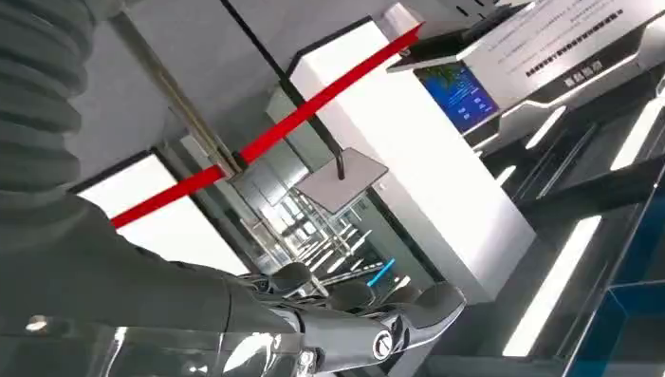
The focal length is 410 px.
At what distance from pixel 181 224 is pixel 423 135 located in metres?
2.197

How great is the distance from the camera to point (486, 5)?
52.03 inches

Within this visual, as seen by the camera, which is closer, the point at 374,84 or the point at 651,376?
the point at 651,376

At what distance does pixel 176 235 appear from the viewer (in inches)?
134.67

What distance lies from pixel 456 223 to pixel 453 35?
241.3 cm

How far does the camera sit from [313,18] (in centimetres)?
295.4

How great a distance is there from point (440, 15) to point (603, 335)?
1785 mm

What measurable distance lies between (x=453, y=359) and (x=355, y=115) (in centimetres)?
209.7

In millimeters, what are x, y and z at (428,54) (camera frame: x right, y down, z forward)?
(309, -430, 1298)

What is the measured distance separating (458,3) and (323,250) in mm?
3156

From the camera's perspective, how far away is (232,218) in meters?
3.898

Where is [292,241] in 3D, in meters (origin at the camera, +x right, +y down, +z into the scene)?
(-0.389, 0.529, 4.105)

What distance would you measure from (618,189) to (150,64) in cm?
357.3

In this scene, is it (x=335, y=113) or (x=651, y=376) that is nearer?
(x=651, y=376)

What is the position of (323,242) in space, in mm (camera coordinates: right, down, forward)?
(-89, 549, 4175)

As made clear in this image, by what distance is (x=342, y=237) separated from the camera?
4236mm

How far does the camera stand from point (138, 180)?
3.116m

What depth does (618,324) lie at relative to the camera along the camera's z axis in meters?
2.038

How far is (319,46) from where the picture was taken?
3.341 metres

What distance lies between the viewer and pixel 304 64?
3.282 meters
